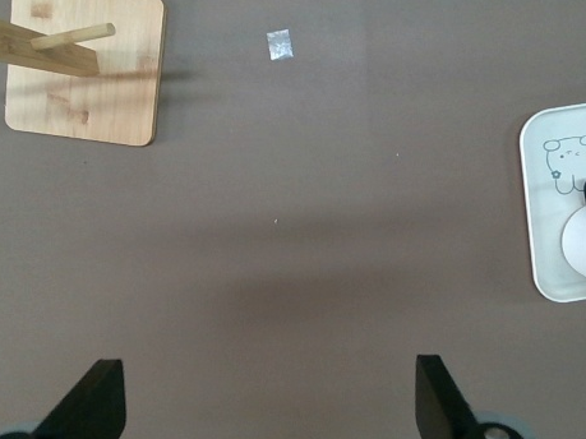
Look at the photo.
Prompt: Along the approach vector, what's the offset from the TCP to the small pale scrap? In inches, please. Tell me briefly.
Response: 15.0 inches or so.

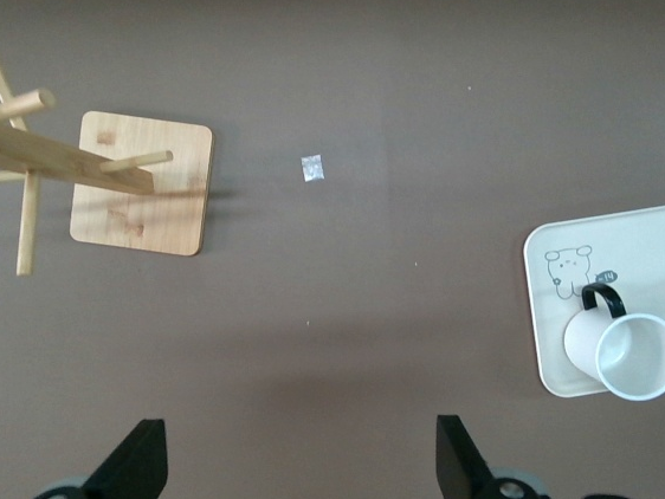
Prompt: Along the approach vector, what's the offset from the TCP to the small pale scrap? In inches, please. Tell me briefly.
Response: 16.3 inches or so.

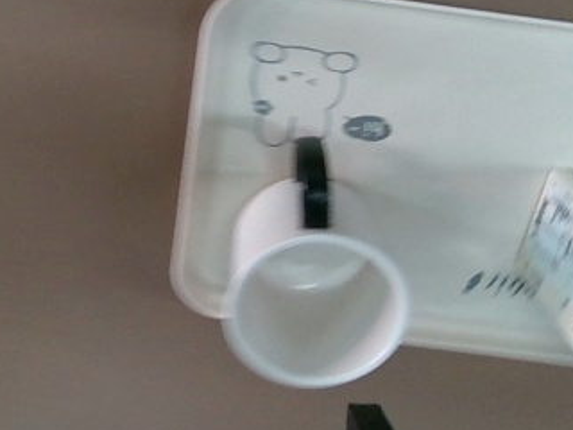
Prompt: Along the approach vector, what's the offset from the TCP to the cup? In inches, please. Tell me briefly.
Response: 10.6 inches or so.

